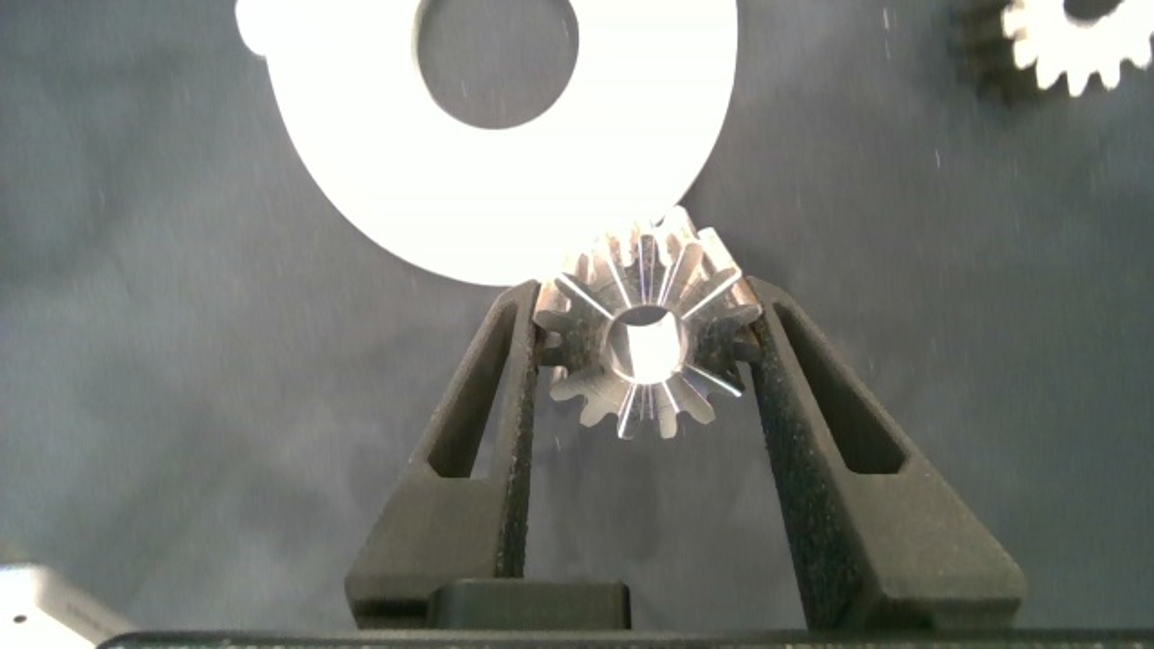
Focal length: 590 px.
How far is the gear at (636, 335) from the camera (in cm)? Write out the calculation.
Real size ≈ 3.8 cm
Endpoints: (557, 366), (751, 292)
Size in pixels = √((751 − 557)² + (366 − 292)²) = 208 px
Depth = focal length × real size / size in pixels = 590 × 3.8 / 208 = 10.8 cm
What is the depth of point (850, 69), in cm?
16.8
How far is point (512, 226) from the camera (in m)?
0.181
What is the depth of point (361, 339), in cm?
20.4
